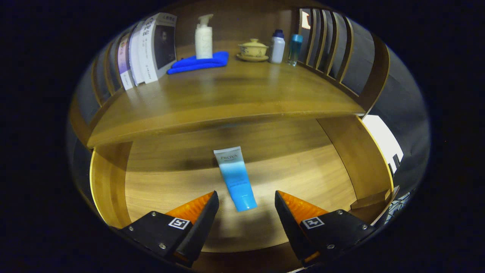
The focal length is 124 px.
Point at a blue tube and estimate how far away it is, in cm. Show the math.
Location: (235, 178)
Opposite edges: (224, 181), (248, 175)
Apparent size = √((248 − 224)² + (181 − 175)²) = 25 px
Actual size ≈ 3.5 cm
Distance from the camera = focal length × actual size ÷ apparent size = 124 × 3.5 ÷ 25 = 17.4 cm
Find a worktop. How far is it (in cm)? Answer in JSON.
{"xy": [227, 94], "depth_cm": 13.7}
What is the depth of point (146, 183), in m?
0.17
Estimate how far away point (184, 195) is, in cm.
16.9
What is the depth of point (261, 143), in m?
0.23
